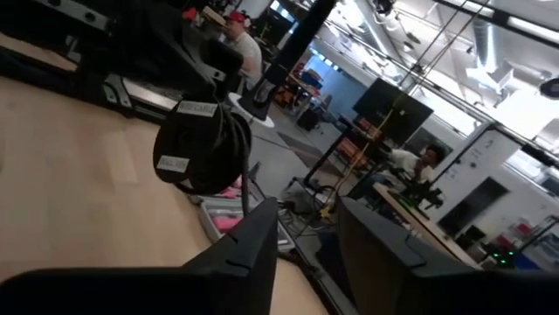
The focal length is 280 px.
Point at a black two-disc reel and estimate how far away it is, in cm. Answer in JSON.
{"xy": [204, 135], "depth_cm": 18.4}
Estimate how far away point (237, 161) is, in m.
0.198
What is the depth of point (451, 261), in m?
0.061
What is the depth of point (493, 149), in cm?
459.2
